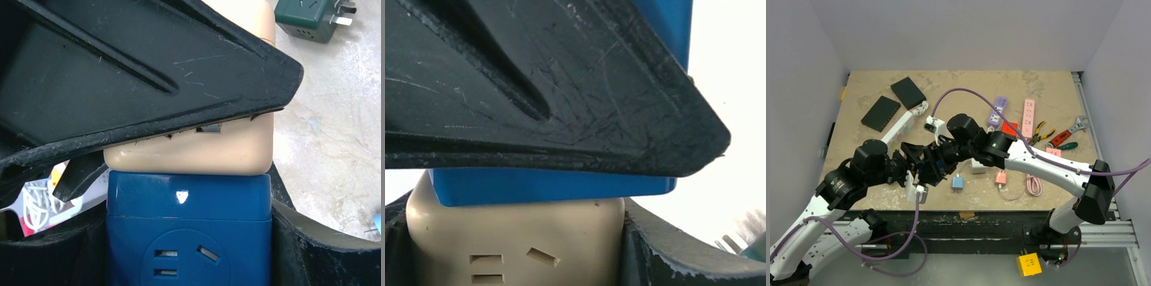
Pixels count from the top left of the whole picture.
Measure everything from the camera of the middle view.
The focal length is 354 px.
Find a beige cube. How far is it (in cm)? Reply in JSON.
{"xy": [516, 278], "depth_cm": 8.7}
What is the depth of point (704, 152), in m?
0.067
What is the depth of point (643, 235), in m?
0.086
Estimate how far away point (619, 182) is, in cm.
8.1
